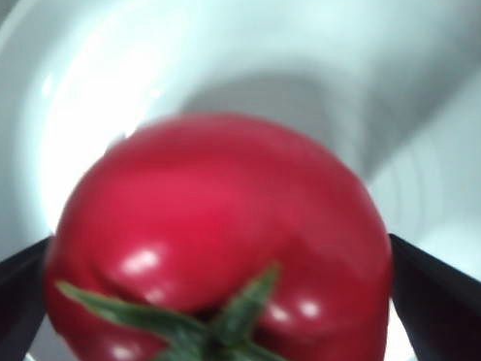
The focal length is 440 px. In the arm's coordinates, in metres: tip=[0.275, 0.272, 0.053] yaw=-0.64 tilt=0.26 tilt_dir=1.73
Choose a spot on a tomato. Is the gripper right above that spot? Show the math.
Tomato: pixel (212, 203)
Going straight down, the gripper lands at: (223, 249)
Gap right in the picture ≈ 0.005 m, ignoring height (the point only appears left of the landing spot because of the viewpoint)
Gap up in the picture ≈ 0.026 m
Picture right, in the arm's axes = (cos(yaw), sin(yaw)) = (cos(-0.64), sin(-0.64)) = (0.802, -0.597)
Picture up, in the arm's axes = (-sin(yaw), cos(yaw)) = (0.597, 0.802)
Move = gap right × picture right + gap up × picture up = 0.005 × (0.802, -0.597) + 0.026 × (0.597, 0.802) = (0.020, 0.018) m
Goal = tip + move = (0.275, 0.272) + (0.020, 0.018) = (0.295, 0.290) m
Length of the move = √(0.020² + 0.018²) = 0.027 m
Lined up (within 0.02 m)? 0.027 ≥ 0.02, so no
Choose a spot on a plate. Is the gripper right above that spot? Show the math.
Plate: pixel (222, 9)
Going straight down, the gripper lands at: (223, 249)
Gap right in the picture ≈ -0.004 m
Gap up in the picture ≈ 0.067 m
Picture right, in the arm's axes = (cos(yaw), sin(yaw)) = (cos(-0.64), sin(-0.64)) = (0.802, -0.597)
Picture up, in the arm's axes = (-sin(yaw), cos(yaw)) = (0.597, 0.802)
Move = gap right × picture right + gap up × picture up = -0.004 × (0.802, -0.597) + 0.067 × (0.597, 0.802) = (0.037, 0.056) m
Goal = tip + move = (0.275, 0.272) + (0.037, 0.056) = (0.312, 0.328) m
Length of the move = √(0.037² + 0.056²) = 0.067 m
Lined up (within 0.02 m)? 0.067 ≥ 0.02, so no
